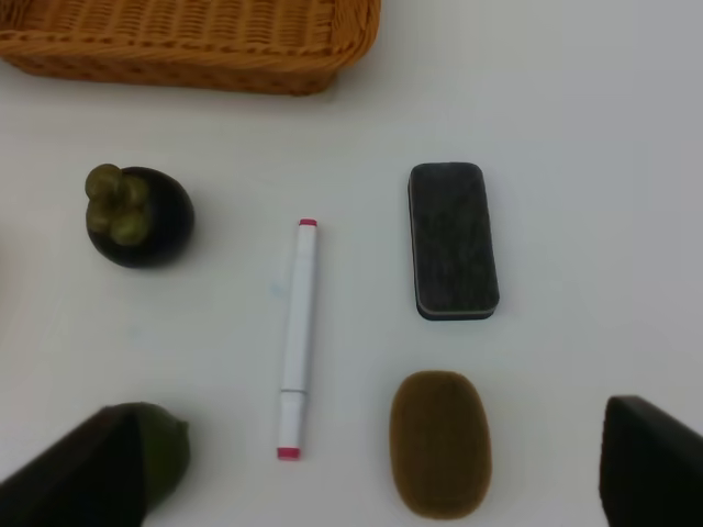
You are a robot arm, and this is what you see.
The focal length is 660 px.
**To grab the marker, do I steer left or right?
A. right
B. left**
B.

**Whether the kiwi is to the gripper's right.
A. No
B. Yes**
B.

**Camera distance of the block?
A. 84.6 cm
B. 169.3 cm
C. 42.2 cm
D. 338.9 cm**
C.

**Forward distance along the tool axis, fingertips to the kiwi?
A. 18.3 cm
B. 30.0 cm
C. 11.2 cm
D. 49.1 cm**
A.

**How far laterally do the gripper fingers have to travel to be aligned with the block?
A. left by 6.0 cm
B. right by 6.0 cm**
B.

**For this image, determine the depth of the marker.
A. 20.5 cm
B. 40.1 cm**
B.

